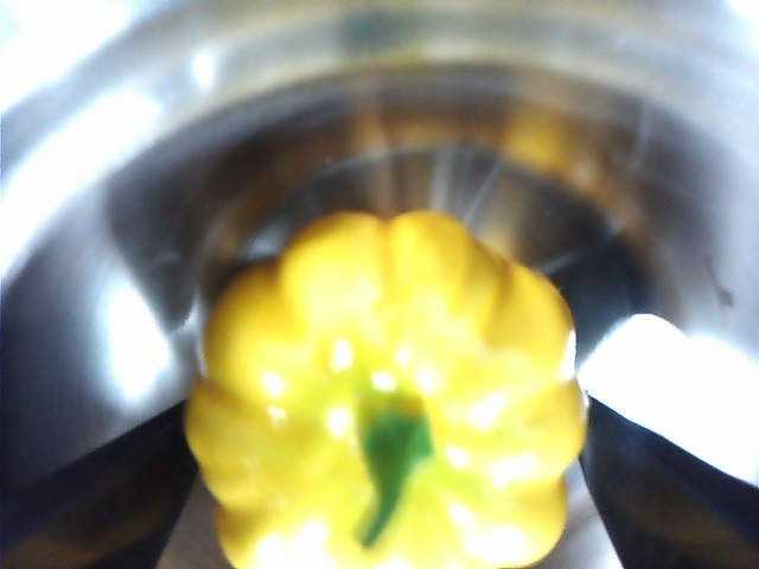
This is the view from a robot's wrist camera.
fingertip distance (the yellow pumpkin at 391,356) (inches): 1.6
